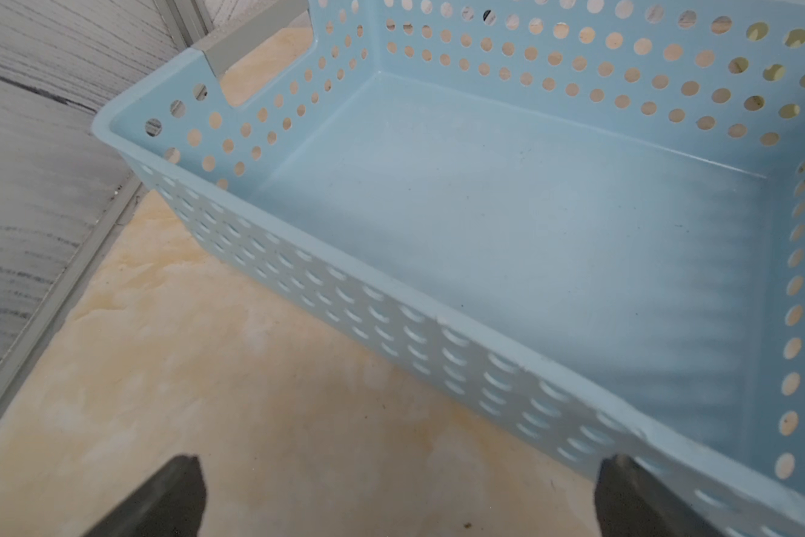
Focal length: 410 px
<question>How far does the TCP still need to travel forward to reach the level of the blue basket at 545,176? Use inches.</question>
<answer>6.6 inches</answer>
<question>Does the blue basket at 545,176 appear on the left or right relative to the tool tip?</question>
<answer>right</answer>
